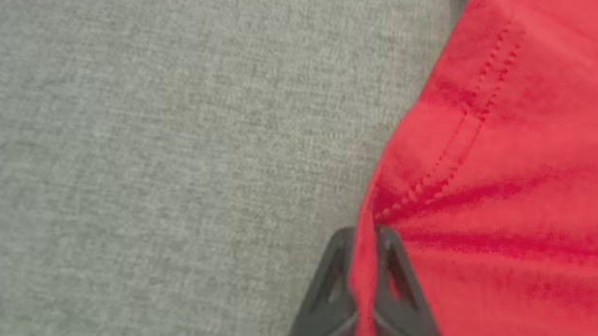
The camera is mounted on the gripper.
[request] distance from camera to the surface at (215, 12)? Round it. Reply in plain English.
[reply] I'd say 14 cm.
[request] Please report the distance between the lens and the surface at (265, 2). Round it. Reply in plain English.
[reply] The surface at (265, 2) sits about 14 cm away.
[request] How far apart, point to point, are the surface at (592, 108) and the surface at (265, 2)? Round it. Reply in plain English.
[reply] Somewhere around 10 cm.
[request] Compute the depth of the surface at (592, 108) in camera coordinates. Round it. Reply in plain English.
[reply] The camera is 13 cm from the surface at (592, 108).
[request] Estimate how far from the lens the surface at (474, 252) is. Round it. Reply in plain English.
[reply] It's roughly 10 cm from the lens.
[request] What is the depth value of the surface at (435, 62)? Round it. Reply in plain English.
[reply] The surface at (435, 62) sits about 13 cm away.
